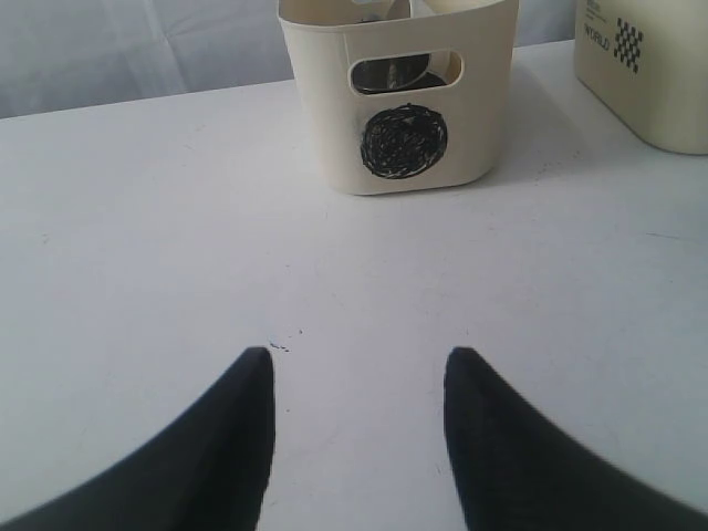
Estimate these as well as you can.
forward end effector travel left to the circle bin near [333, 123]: 28.3 centimeters
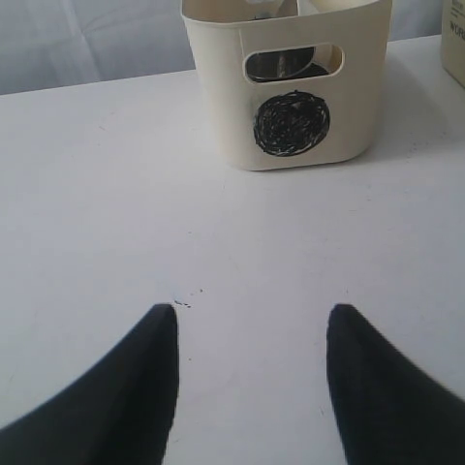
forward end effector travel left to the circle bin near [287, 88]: 27.1 centimeters
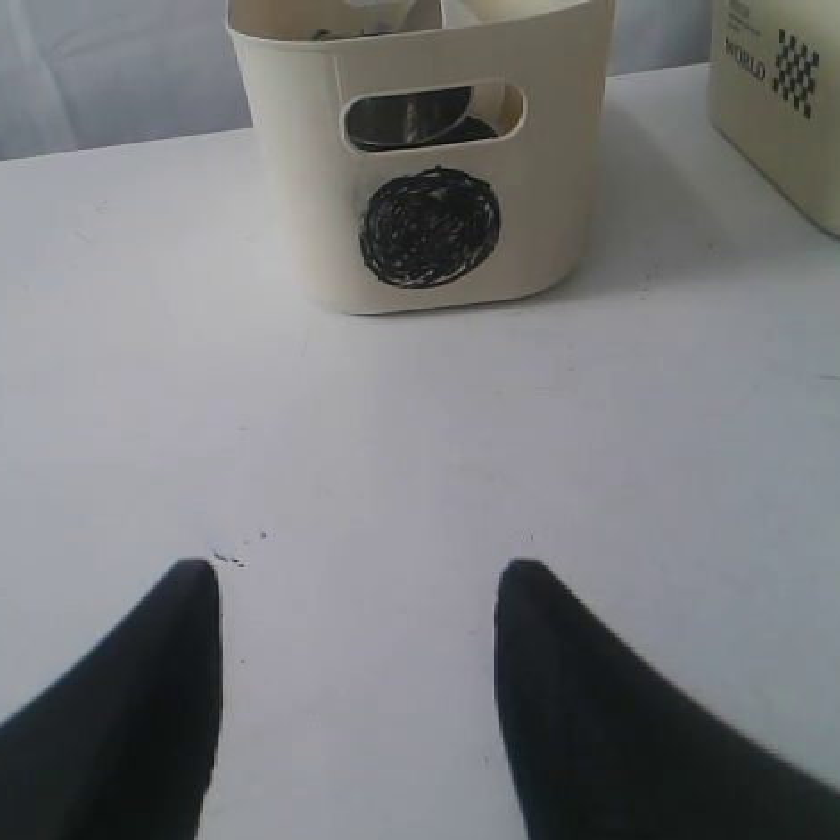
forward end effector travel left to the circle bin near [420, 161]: 29.5 centimeters
